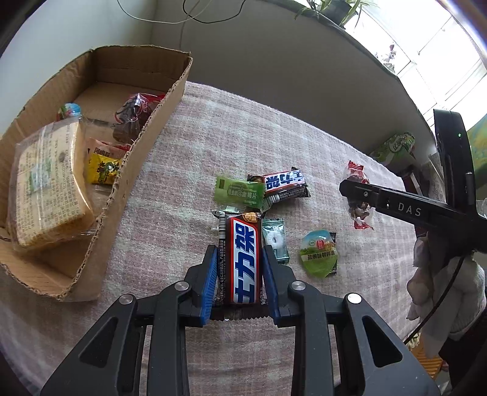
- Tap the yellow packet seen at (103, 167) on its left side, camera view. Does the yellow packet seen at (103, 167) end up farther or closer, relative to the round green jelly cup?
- closer
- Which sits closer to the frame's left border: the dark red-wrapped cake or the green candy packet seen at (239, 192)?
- the dark red-wrapped cake
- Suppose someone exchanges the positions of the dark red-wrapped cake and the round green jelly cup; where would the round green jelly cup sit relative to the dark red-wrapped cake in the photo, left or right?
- left
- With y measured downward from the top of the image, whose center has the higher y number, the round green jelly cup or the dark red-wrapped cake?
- the round green jelly cup
